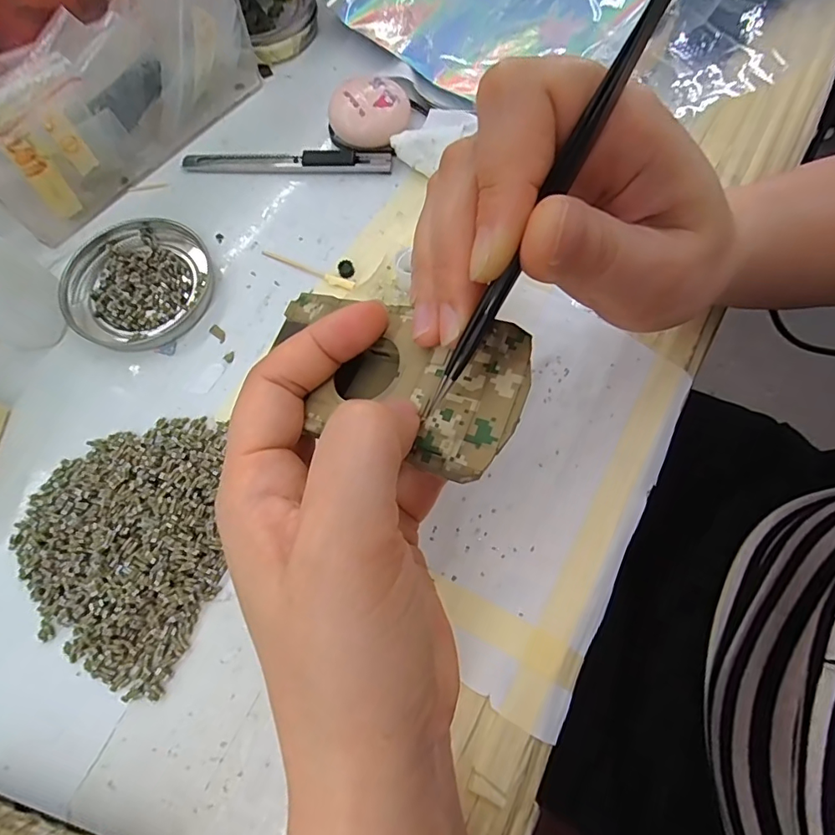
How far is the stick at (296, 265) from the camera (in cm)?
27.6
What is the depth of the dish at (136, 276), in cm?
27.2
